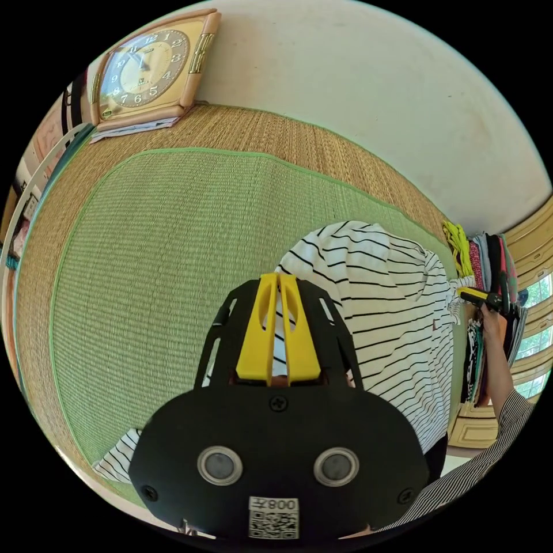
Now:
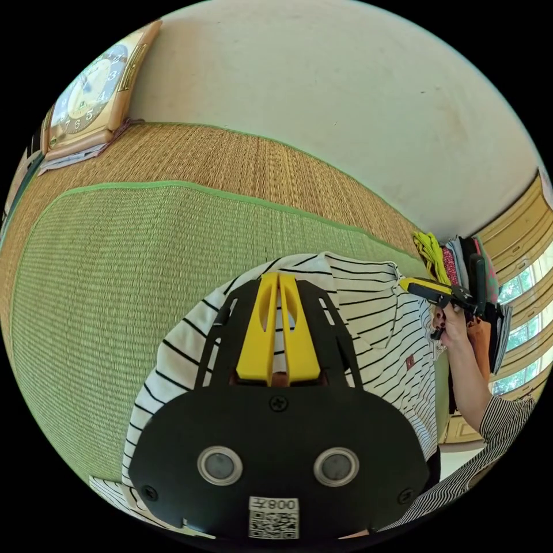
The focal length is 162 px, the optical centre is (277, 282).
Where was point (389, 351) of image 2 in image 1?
[418, 305]
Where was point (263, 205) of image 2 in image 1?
[328, 179]
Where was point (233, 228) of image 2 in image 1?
[310, 193]
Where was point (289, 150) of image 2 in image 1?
[338, 138]
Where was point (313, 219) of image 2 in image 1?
[363, 195]
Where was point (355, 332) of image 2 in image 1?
[394, 280]
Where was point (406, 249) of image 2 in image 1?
[435, 233]
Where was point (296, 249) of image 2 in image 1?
[354, 214]
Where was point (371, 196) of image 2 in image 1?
[406, 184]
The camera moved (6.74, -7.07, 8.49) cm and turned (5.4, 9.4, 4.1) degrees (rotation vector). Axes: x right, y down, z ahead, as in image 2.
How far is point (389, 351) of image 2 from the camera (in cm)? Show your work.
Match in image 1: (418, 305)
Lens distortion: too large to triangulate
Depth by eye ≈ 25.3 cm
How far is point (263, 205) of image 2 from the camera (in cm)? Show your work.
Match in image 1: (328, 179)
Lens distortion: too large to triangulate
Depth by eye ≈ 25.7 cm
